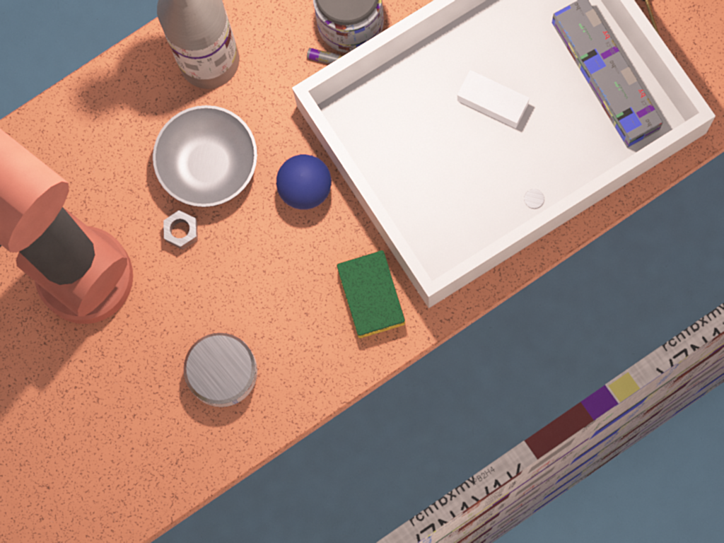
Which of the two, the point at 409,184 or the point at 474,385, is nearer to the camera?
the point at 409,184

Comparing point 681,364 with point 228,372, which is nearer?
point 681,364

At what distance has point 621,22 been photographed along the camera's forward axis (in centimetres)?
225.7

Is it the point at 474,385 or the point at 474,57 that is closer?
the point at 474,57

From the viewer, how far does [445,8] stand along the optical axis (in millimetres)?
2222

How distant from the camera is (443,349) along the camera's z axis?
3014mm

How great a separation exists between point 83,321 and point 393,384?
89.5 centimetres

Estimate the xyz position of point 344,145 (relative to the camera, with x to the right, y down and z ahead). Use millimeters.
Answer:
(-21, -154, 2258)

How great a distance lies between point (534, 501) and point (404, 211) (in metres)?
0.469

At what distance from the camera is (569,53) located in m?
2.271

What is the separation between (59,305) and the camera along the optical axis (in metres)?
2.198

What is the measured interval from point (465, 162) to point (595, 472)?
0.886 metres

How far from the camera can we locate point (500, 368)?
118.31 inches

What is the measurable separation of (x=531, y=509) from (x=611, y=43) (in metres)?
0.760

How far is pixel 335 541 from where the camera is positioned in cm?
295.9

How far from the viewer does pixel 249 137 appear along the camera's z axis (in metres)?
2.233

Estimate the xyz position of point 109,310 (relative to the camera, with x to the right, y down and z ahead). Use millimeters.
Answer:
(-300, 47, 2200)
